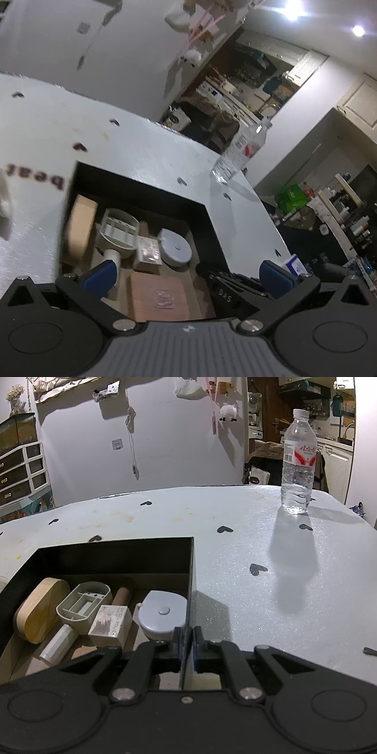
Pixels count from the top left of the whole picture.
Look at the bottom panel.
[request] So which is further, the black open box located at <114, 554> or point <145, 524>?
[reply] My answer is point <145, 524>.
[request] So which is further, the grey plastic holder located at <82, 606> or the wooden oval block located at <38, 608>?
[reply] My answer is the grey plastic holder.
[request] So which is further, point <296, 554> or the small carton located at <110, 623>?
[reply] My answer is point <296, 554>.
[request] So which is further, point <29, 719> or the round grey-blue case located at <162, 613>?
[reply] My answer is the round grey-blue case located at <162, 613>.
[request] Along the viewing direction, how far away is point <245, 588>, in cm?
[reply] It's about 24.4 centimetres away.
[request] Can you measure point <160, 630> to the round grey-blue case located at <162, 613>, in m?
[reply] Around 0.018 metres.
